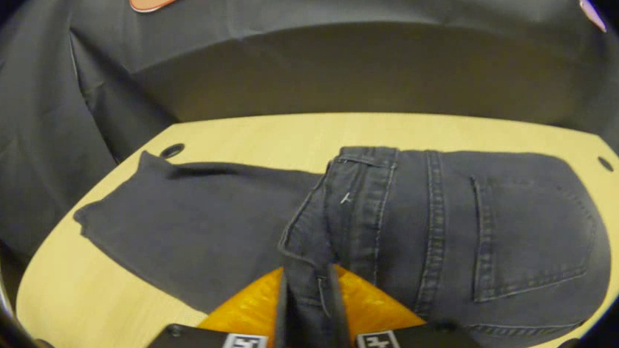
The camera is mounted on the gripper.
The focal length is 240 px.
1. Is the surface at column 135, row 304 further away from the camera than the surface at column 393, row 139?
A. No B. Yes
A
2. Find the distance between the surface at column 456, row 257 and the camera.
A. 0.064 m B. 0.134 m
B
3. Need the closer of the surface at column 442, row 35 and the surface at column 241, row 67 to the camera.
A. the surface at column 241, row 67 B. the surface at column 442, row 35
B
